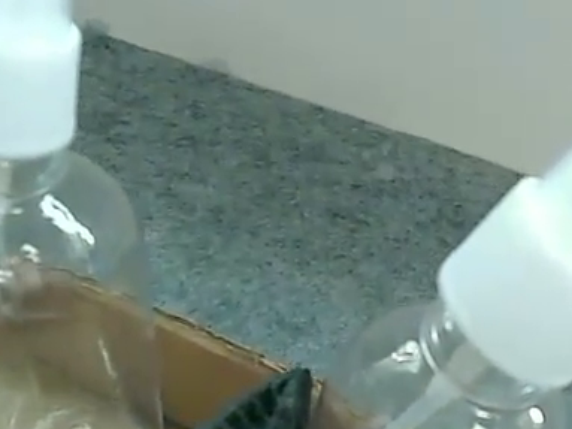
What's the camera depth reading for pixel [374, 120]? Give it in centimeters. No need to be exact.
Answer:
32 centimetres
Am I right that pixel [151, 32] is closer to the camera than pixel [56, 227], or not? Yes or no?
Answer:
no
From this vantage point, how far off is pixel [20, 323]? Give it in centimeters. No need to be exact.
Answer:
13 centimetres
Depth reading at pixel [300, 304]? Give it in centimeters. No need to be exact.
Answer:
23 centimetres
